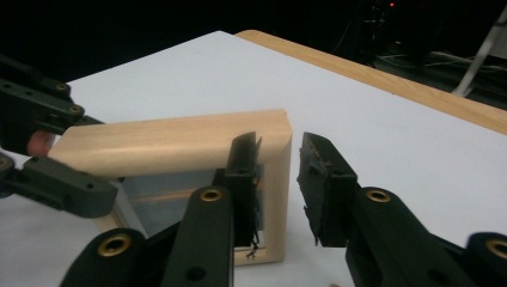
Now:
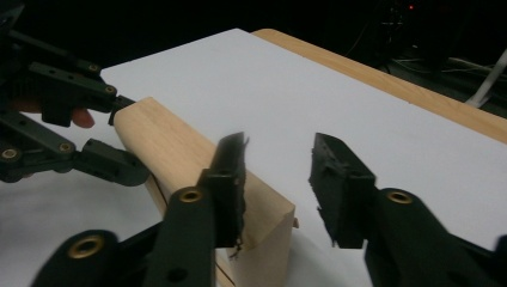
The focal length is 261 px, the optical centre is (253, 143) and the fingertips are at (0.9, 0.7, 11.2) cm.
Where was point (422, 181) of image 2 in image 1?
[411, 173]
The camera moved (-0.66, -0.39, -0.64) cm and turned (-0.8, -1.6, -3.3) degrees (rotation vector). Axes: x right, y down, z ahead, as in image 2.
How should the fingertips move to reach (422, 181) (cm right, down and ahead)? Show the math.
Match in image 1: (411, 173)
Lens distortion: small
Without the rotation = (411, 173) rotated by (0.8, 1.6, 3.3) degrees = (419, 179)
Disparity in x = 419 - 422 = -3 px, too small to triangulate
Depth by eye ≈ 26.8 cm
Right of the camera ≈ 17.6 cm
Down from the camera ≈ 3.9 cm
Offset = (right, down, depth) - fingertips = (17.6, 3.9, 26.8) - (0.9, 0.7, 11.2) = (16.7, 3.2, 15.6) cm
Between the fingers? no
